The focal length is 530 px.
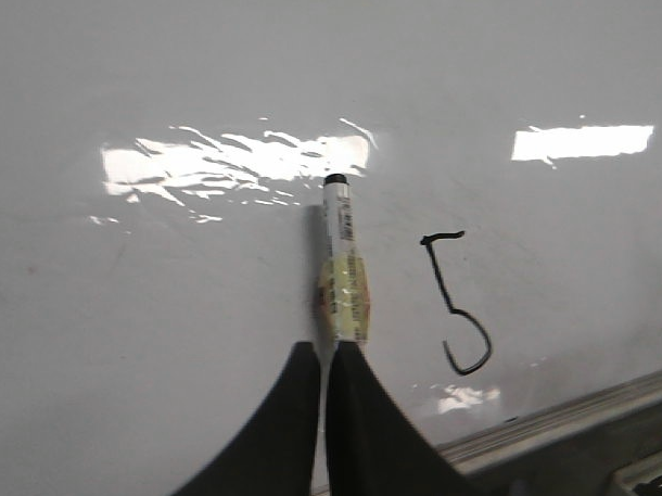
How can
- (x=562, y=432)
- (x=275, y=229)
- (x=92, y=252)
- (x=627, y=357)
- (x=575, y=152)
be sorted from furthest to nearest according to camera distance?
(x=575, y=152)
(x=627, y=357)
(x=562, y=432)
(x=275, y=229)
(x=92, y=252)

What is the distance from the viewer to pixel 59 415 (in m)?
0.23

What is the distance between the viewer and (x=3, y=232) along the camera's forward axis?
0.24 meters

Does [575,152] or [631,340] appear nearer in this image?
[631,340]

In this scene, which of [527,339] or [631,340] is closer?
[527,339]

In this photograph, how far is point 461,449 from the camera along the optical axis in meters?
0.29

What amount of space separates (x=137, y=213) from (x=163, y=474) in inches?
4.76

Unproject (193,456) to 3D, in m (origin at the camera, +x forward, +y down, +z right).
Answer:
(0.245, 0.093, -0.061)

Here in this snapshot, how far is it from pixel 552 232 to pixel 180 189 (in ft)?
0.82

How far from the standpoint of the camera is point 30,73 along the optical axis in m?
0.27

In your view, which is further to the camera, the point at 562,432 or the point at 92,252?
the point at 562,432

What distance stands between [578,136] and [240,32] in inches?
10.47

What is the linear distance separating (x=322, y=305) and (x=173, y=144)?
0.12m

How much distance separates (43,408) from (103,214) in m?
0.09

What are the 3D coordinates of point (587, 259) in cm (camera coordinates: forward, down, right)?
(37.6, 0.8, 17.8)

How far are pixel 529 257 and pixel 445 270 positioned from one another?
0.07 meters

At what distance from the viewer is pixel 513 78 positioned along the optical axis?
40.3 centimetres

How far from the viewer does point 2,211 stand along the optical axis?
24.3cm

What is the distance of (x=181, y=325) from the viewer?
258mm

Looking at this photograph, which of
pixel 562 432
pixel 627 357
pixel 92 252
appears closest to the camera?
pixel 92 252

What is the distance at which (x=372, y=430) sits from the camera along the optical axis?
8.0 cm

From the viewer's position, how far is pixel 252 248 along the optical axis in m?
0.28

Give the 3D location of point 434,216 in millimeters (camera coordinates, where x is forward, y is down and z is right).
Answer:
(335, -20, 65)
